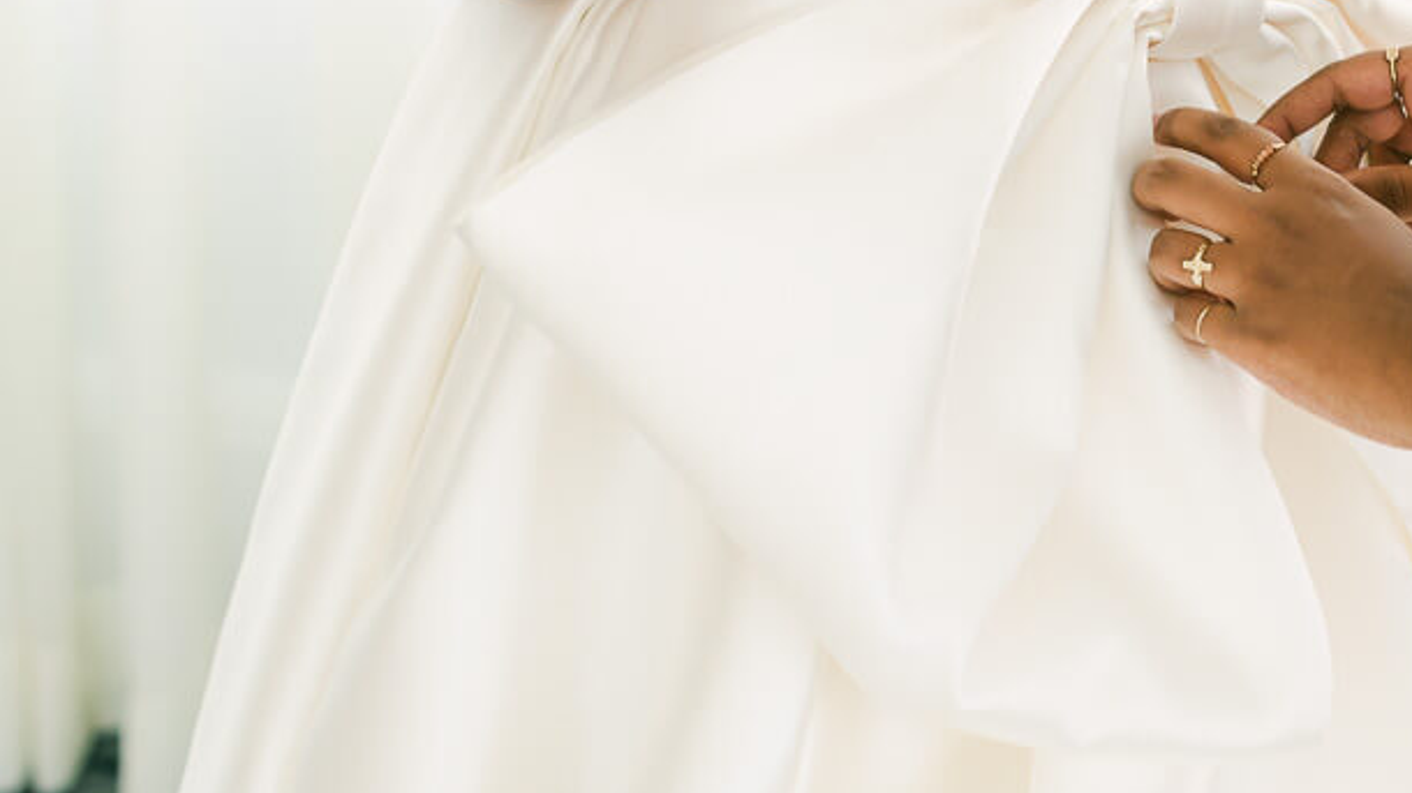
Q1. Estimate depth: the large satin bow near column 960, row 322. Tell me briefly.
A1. It's about 1.30 metres away.

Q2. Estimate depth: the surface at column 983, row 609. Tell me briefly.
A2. It's about 1.25 metres away.

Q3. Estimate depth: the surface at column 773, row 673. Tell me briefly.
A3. It's about 1.30 metres away.

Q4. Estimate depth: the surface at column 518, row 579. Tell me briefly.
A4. It's about 1.36 metres away.

